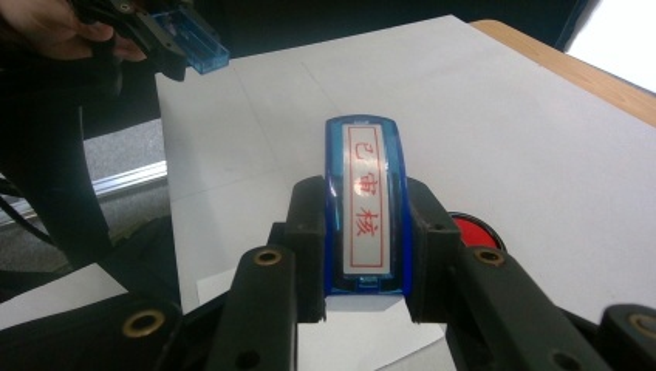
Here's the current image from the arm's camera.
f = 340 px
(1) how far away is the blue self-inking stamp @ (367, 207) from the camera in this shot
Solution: 89mm
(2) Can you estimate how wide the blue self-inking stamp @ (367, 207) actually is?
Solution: 21mm
